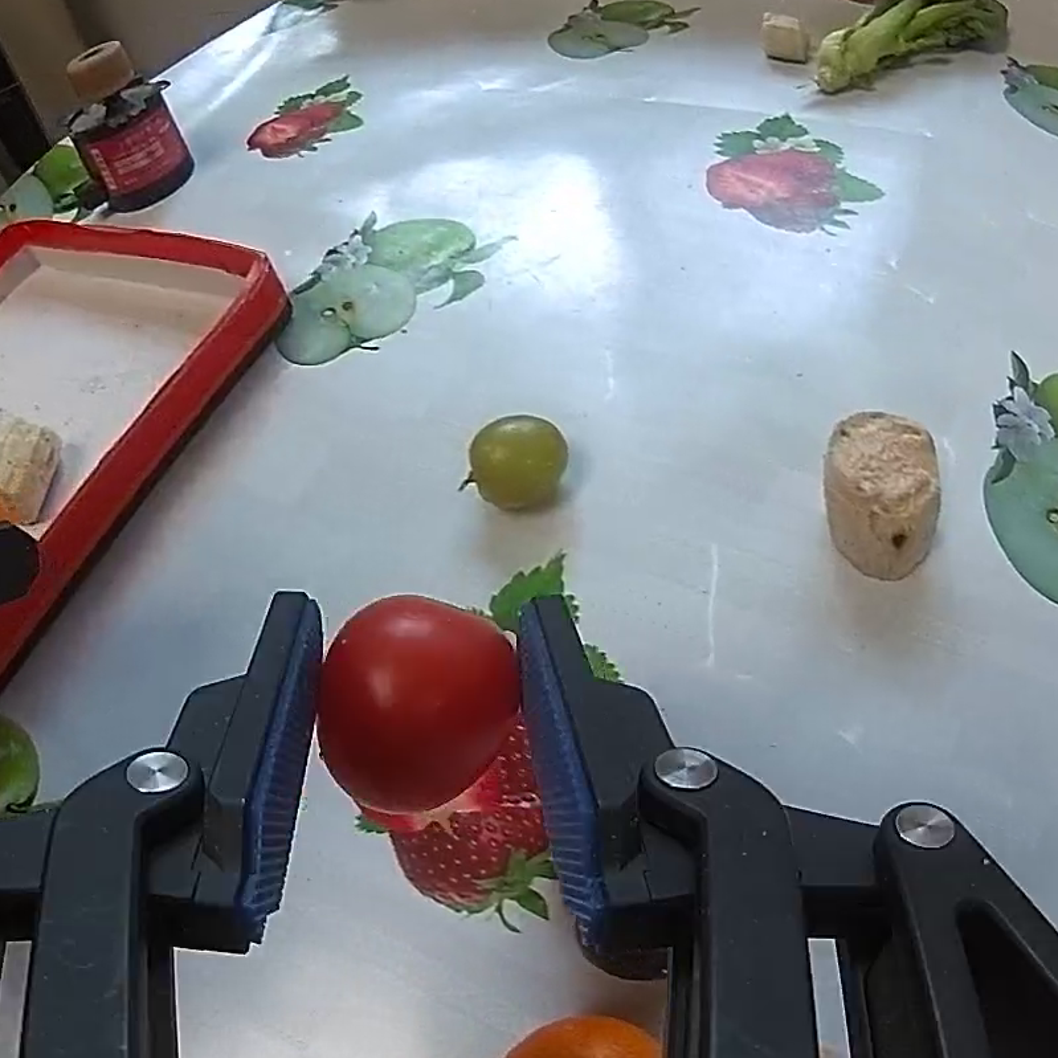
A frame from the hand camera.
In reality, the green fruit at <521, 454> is 2.7 centimeters wide.
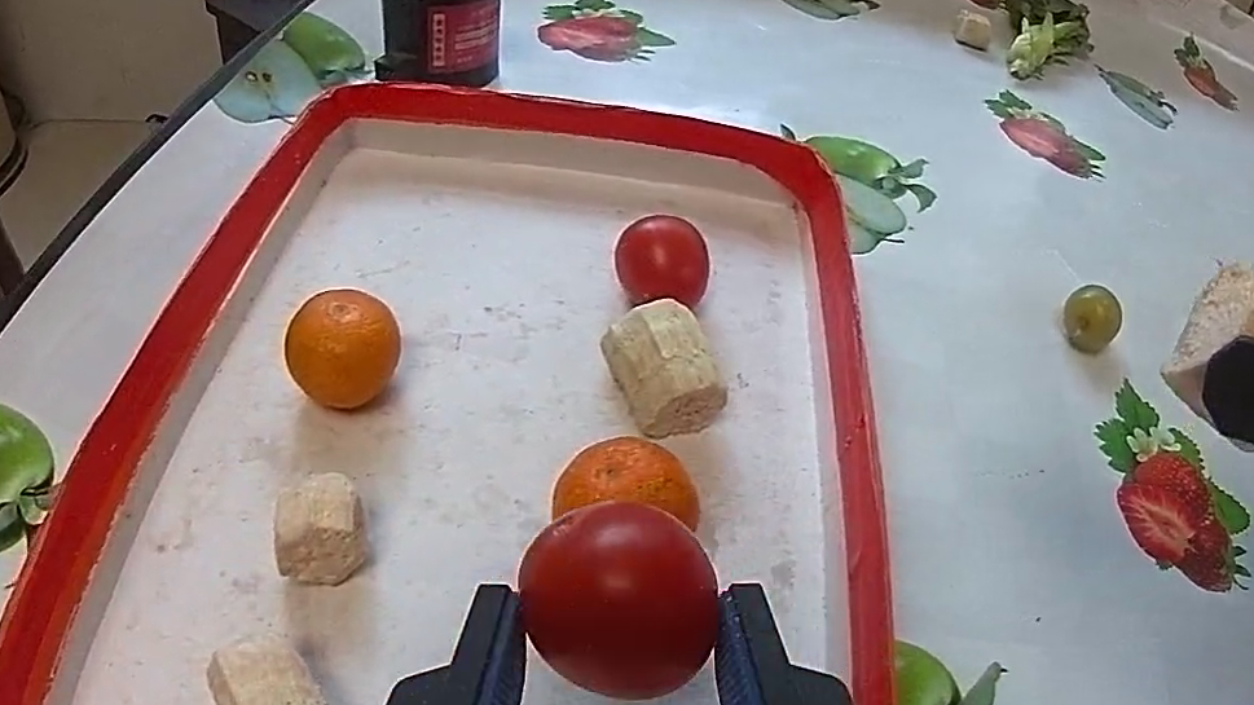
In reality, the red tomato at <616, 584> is 3.0 centimeters wide.
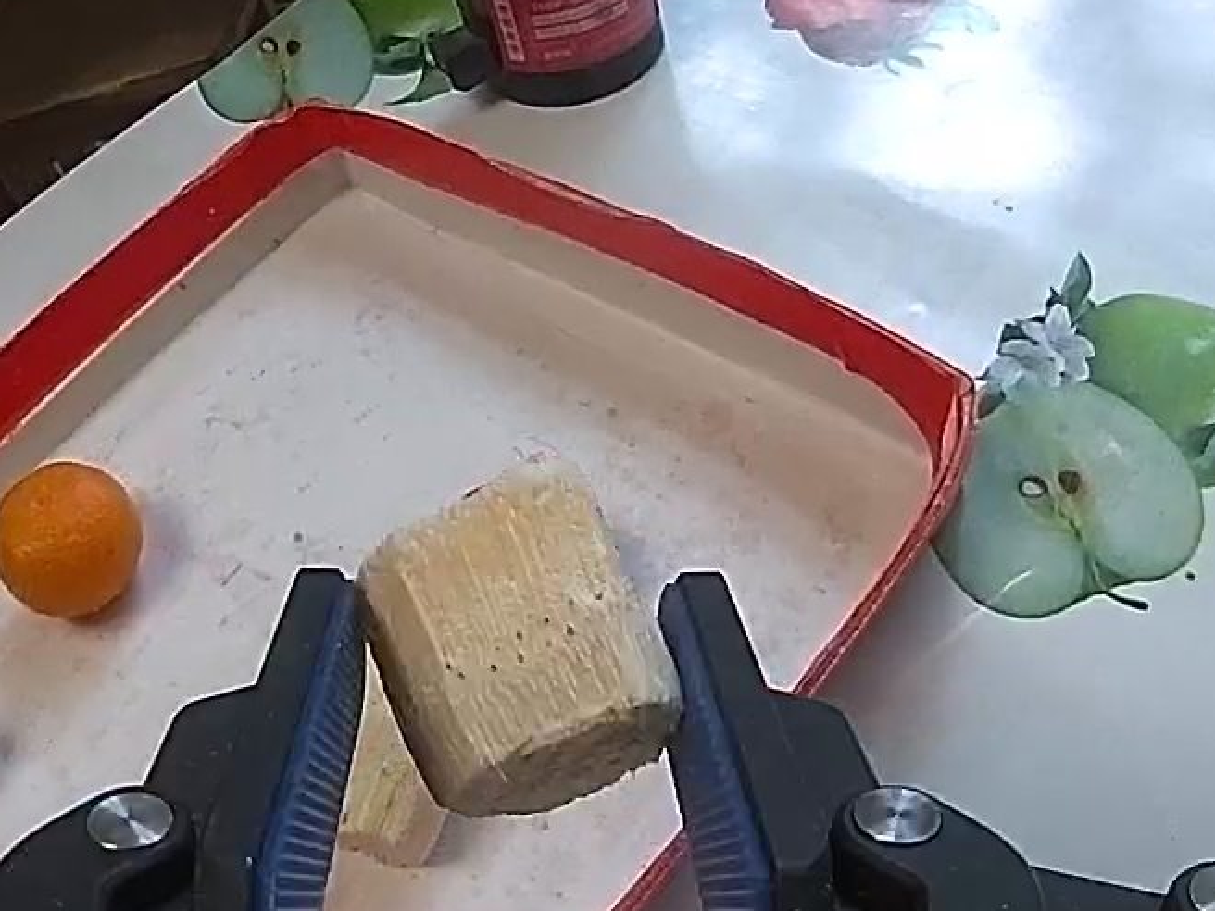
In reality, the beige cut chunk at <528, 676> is 2.7 centimeters wide.
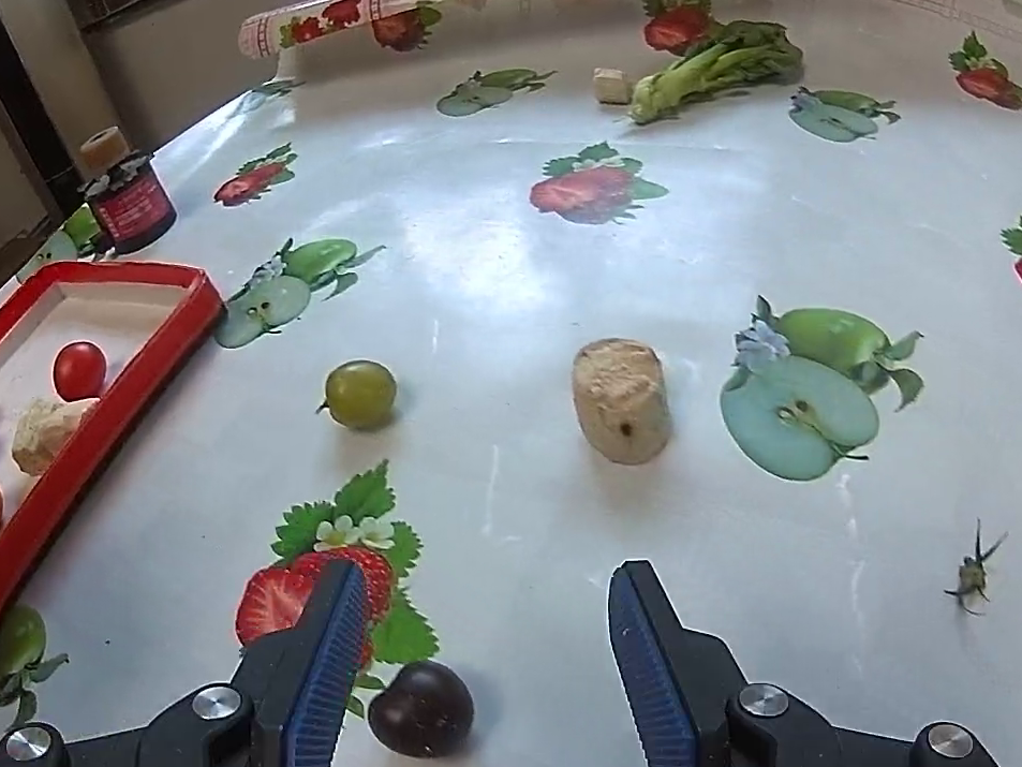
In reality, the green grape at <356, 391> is 2.7 centimeters wide.
